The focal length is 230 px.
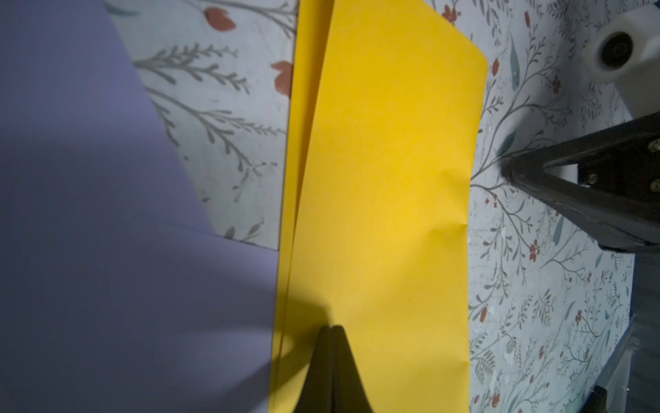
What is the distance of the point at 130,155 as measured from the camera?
62mm

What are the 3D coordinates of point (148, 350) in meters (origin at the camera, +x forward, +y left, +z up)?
(0.067, 0.053, -0.040)

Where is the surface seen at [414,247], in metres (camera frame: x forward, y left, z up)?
(0.116, -0.043, -0.020)

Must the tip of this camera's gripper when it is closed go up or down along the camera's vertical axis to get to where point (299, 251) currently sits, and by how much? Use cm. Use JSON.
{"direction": "up", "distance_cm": 3.4}

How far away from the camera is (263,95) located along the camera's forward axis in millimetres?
76

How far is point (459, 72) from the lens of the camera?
4.69 inches

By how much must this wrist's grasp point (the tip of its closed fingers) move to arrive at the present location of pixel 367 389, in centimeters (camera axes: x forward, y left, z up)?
(1.6, -1.8, -3.3)

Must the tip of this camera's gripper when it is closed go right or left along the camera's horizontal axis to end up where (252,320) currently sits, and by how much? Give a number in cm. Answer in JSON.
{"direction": "left", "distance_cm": 2.7}

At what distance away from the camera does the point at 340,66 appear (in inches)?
3.40

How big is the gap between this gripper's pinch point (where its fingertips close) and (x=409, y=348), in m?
0.054

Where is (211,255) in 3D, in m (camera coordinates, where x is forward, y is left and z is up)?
(0.073, 0.037, -0.015)

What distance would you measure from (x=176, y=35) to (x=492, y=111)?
0.543ft

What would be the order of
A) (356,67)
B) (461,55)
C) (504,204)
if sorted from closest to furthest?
(356,67)
(461,55)
(504,204)

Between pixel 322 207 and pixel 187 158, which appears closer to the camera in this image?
pixel 187 158

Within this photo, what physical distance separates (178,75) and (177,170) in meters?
0.025

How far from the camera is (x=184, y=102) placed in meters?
0.066

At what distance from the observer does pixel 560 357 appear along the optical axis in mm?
249

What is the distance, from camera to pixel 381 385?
11.5 cm

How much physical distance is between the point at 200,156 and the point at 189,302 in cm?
4.2

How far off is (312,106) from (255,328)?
0.077 metres

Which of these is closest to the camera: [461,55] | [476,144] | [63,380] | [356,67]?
[63,380]

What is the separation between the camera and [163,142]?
65 millimetres

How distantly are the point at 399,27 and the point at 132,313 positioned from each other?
0.133m

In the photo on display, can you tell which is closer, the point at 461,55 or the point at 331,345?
the point at 331,345

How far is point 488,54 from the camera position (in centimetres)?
13.6

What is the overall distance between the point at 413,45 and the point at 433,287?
113 mm

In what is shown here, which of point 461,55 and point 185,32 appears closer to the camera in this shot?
point 185,32
